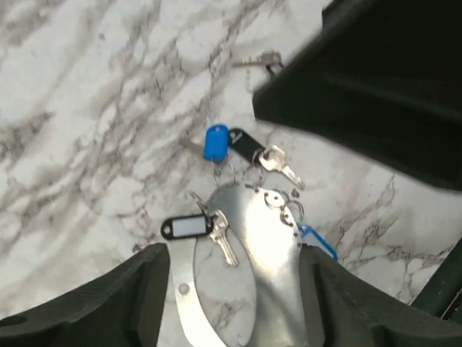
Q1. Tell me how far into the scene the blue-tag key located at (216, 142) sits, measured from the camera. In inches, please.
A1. I'd say 13.6 in.

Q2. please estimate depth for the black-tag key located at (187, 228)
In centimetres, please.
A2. Depth: 32.9 cm.

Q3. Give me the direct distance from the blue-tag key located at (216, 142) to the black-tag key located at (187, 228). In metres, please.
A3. Estimated: 0.085 m.

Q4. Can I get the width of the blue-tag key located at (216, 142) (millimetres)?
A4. About 23 mm, judging by the image.

